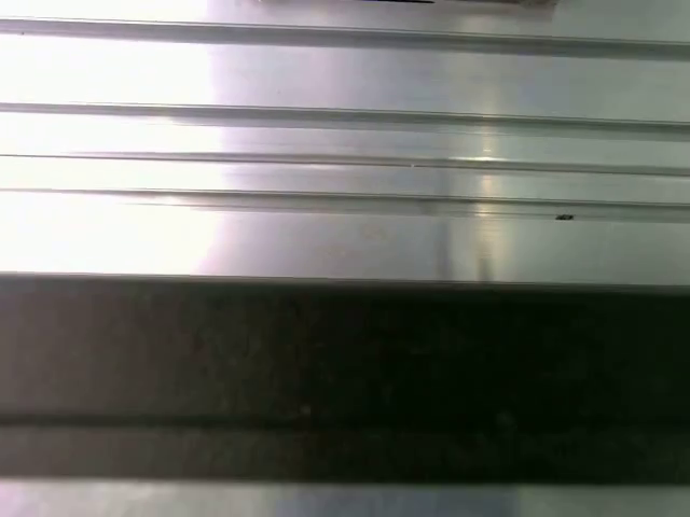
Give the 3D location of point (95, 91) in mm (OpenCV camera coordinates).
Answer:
(-115, -80, 197)

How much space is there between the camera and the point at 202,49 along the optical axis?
0.652ft

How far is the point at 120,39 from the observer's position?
0.197 m

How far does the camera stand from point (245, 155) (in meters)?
0.200

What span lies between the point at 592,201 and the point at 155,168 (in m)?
0.207

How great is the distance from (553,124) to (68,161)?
231mm

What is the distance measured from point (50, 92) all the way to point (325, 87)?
0.419 feet

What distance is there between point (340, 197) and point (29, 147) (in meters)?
0.146

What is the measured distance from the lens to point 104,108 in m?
0.198

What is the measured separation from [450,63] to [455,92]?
14mm

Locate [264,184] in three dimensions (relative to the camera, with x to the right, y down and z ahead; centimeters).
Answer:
(-3.6, -3.6, 19.9)

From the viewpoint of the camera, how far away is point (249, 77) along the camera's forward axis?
20.0 cm

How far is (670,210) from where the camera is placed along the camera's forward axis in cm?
20.5

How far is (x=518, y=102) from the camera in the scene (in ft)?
0.669

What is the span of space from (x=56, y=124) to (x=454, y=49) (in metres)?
0.191

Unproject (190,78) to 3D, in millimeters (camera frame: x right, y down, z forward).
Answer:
(-71, -86, 199)

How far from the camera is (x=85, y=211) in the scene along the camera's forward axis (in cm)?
19.3

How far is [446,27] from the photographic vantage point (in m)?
0.202
